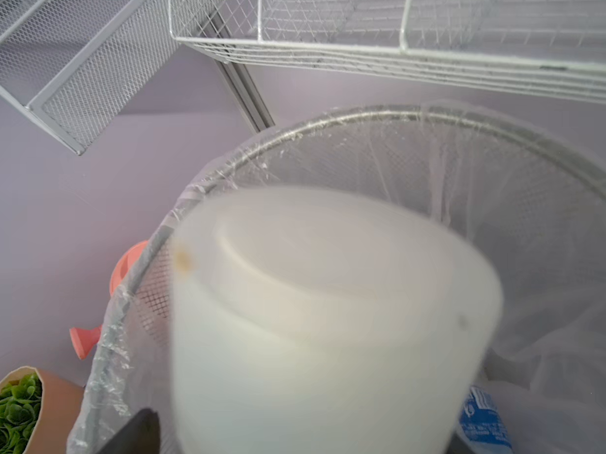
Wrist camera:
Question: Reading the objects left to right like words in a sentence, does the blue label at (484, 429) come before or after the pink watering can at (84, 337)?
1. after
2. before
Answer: 1. after

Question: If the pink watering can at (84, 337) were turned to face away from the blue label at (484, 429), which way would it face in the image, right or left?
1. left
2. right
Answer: 1. left

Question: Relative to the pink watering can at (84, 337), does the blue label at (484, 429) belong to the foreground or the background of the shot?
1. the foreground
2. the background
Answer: 1. the foreground

